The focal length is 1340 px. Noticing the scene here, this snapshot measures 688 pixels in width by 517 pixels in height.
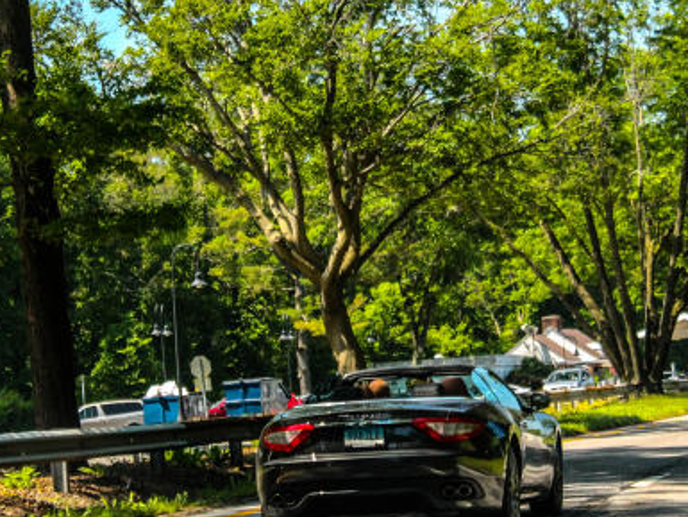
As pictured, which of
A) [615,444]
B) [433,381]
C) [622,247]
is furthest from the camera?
[622,247]

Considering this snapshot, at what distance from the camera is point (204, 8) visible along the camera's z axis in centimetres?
2663

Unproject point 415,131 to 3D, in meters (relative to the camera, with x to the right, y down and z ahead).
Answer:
(1.53, -2.72, 28.50)

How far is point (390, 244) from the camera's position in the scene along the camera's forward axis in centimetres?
4739

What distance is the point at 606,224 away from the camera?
4510 centimetres

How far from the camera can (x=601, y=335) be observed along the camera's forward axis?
152 feet

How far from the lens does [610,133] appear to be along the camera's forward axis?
37.9m

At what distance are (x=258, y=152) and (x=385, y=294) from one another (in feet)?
85.0

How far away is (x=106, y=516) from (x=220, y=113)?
670 inches

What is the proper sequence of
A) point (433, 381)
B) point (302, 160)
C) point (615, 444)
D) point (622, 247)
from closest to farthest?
point (433, 381)
point (615, 444)
point (302, 160)
point (622, 247)

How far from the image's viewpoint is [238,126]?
30866mm

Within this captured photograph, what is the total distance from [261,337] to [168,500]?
2461 inches

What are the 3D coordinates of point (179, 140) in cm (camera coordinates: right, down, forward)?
(-338, -243, 2765)

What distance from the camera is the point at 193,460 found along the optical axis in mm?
17560

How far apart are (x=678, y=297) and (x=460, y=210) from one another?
14133mm

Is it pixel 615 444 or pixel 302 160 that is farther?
pixel 302 160

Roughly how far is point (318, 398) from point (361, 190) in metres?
19.1

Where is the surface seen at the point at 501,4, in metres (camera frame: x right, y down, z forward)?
(3.40, -5.49, 28.62)

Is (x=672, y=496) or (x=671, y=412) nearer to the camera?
(x=672, y=496)

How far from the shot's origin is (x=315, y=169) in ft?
100

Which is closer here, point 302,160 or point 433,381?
point 433,381

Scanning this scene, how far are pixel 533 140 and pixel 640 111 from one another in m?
13.9

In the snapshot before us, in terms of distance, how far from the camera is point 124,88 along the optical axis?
1803 centimetres
